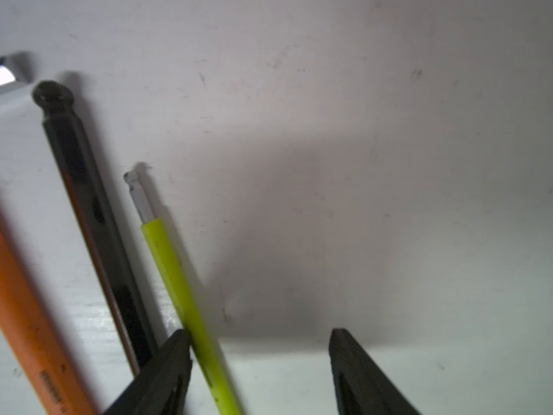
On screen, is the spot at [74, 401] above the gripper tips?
No.
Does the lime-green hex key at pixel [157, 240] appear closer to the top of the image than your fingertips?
Yes.
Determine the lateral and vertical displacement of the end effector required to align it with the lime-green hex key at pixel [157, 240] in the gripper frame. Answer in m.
Go 0.040 m to the left and 0.036 m up.
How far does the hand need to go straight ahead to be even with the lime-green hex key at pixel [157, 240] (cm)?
That'd be 1.4 cm.
